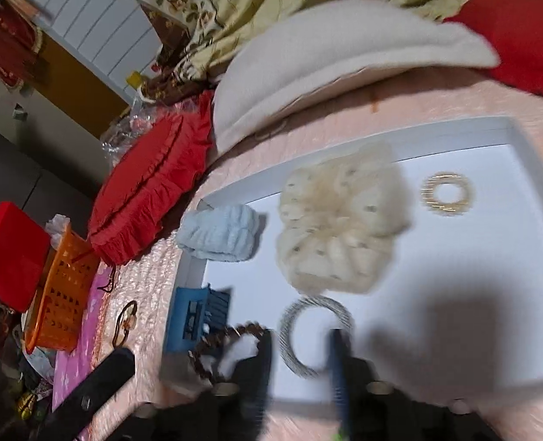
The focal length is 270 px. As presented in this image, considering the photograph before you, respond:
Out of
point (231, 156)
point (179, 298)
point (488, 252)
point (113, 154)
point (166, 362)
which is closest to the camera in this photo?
point (488, 252)

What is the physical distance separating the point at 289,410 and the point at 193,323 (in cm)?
11.6

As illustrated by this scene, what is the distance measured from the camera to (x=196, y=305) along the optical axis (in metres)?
0.233

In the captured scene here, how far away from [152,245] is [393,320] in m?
0.358

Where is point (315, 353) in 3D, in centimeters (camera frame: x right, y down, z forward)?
(3.0, 9.2, 16.7)

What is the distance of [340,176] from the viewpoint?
0.201 m

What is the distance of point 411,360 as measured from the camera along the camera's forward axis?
131 millimetres

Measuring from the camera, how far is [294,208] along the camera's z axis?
0.214 m

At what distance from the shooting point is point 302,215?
206 mm

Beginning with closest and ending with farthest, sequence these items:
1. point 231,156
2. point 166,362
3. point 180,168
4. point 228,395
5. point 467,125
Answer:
point 228,395 → point 467,125 → point 166,362 → point 180,168 → point 231,156

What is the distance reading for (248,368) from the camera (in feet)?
0.274

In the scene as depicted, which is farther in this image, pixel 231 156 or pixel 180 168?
pixel 231 156

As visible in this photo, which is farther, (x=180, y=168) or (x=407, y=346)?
(x=180, y=168)

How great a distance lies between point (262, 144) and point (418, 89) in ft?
0.726

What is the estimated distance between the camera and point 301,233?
0.642 ft

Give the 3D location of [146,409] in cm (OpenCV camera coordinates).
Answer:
(-4.0, 5.4, 5.9)

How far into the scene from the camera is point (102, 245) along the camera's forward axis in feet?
1.422

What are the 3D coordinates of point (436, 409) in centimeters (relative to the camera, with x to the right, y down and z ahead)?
(4.9, 5.4, 5.3)

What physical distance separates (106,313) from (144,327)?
16.1 cm

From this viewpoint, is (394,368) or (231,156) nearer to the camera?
(394,368)

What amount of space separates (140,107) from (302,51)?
761mm

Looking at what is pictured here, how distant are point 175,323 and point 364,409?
0.675 feet

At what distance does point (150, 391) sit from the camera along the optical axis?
23.6 centimetres
